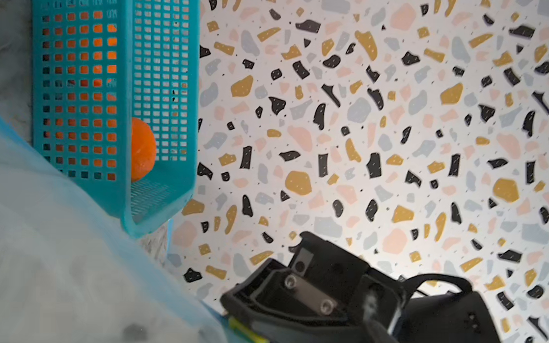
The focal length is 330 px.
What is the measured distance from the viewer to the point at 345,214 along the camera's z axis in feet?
2.592

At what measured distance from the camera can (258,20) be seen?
29.89 inches

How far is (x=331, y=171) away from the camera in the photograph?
784 millimetres

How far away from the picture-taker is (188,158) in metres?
0.502

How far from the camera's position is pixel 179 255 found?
79.2 centimetres

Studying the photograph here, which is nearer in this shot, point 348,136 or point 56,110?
point 56,110

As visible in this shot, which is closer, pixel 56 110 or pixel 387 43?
pixel 56 110

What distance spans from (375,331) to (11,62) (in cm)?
31.9

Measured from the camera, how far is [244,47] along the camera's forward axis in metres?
0.764

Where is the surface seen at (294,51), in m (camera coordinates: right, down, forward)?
(0.046, -0.264, 0.765)

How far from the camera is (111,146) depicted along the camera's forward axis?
0.865ft

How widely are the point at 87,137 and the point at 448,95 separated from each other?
0.759 m

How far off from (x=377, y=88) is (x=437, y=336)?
0.633 meters

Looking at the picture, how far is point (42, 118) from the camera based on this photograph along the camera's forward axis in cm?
27.8

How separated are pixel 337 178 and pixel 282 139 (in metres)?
0.155

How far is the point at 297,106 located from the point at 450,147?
14.18 inches

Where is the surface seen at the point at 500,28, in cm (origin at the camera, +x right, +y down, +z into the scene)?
(50.5, -30.2, 75.8)

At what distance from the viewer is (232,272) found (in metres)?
0.795

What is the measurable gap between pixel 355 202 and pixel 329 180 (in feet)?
0.252

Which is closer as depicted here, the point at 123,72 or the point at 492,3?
the point at 123,72

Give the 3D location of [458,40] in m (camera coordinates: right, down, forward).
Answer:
(0.415, -0.279, 0.761)
